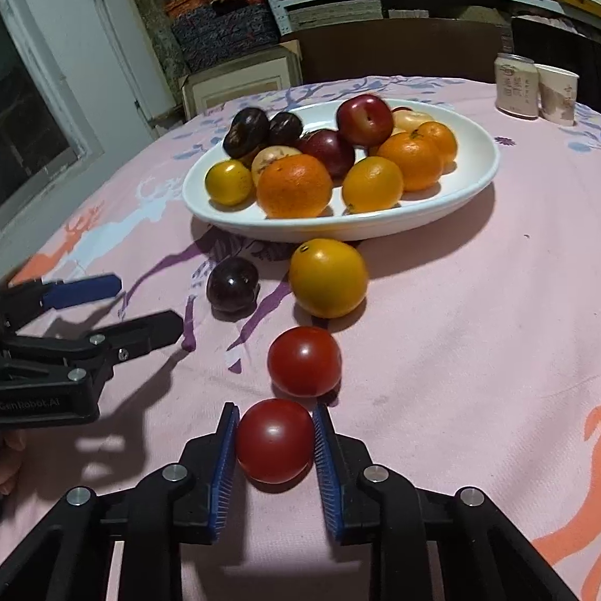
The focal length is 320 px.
Suppose the left side of the image were blacked out. Would the part of the white bowl at (480,157) be hidden?
a. yes b. no
=> b
To shrink the gap between the yellow-orange citrus and the dark plum, which way in the picture should the yellow-orange citrus be slid, left or right?
a. right b. left
=> b
The white bowl at (480,157) lands on which side, left or right, if the image is flipped side-to-side?
a. right b. left
=> b
If the robot visits the yellow-orange citrus first and then the dark plum, which way does it travel between them, left or right?
a. right b. left
=> b
